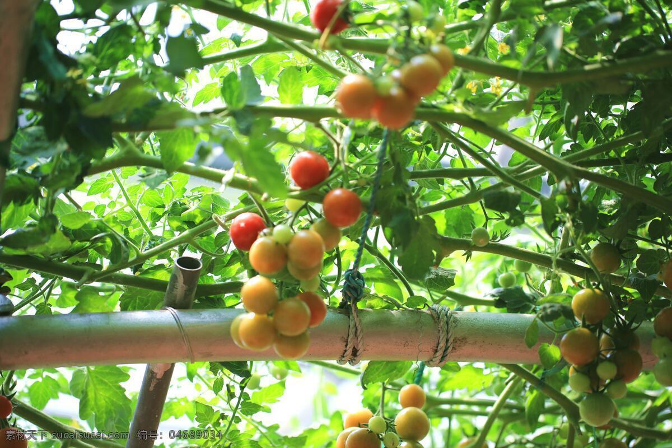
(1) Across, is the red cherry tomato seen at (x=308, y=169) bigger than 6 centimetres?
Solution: nope
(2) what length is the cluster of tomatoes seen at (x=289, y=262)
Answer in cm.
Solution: Maybe 13.1 centimetres.
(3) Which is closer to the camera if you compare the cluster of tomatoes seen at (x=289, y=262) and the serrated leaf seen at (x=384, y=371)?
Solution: The cluster of tomatoes, I think.
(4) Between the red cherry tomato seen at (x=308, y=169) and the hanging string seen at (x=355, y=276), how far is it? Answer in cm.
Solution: ~13.7 centimetres
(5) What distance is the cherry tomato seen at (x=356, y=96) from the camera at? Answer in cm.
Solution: 59.2 centimetres, roughly.
